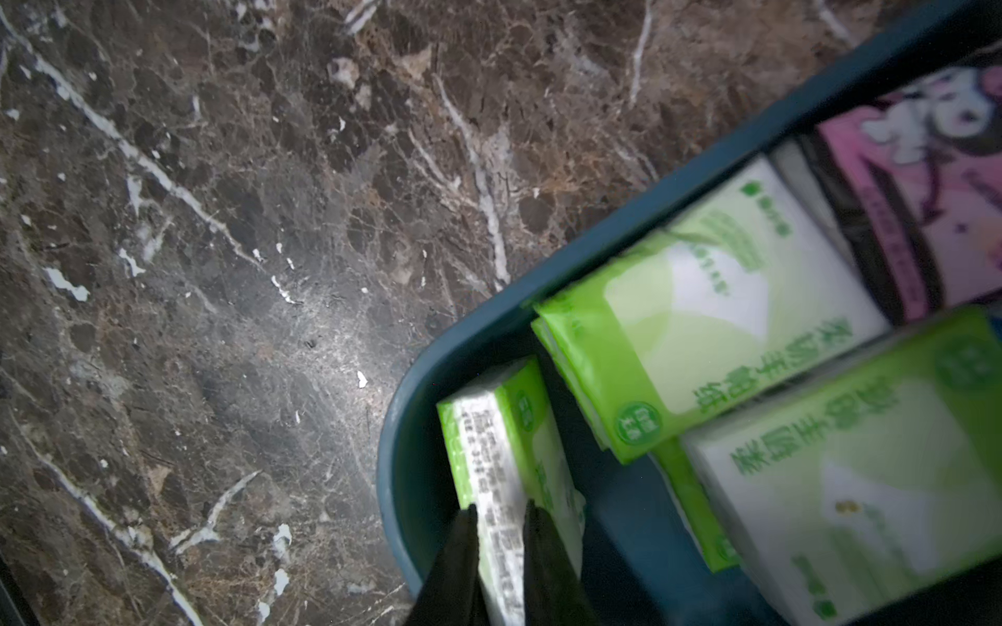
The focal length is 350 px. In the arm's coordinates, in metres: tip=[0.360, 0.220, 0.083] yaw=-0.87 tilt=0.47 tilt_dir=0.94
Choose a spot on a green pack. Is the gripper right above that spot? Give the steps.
Green pack: pixel (504, 450)
Going straight down, the gripper lands at: (501, 504)
Offset right in the image ≈ 0.001 m
Offset up in the image ≈ 0.015 m
Image right, in the arm's axes = (cos(yaw), sin(yaw)) = (cos(-0.87), sin(-0.87)) = (0.645, -0.764)
Image up, in the arm's axes = (-sin(yaw), cos(yaw)) = (0.764, 0.645)
Move = offset right × image right + offset up × image up = 0.001 × (0.645, -0.764) + 0.015 × (0.764, 0.645) = (0.012, 0.009) m
Target = tip + move = (0.360, 0.220) + (0.012, 0.009) = (0.372, 0.229) m
Length of the move = √(0.012² + 0.009²) = 0.015 m
Lined up (within 0.02 m)? 0.015 < 0.02, so yes
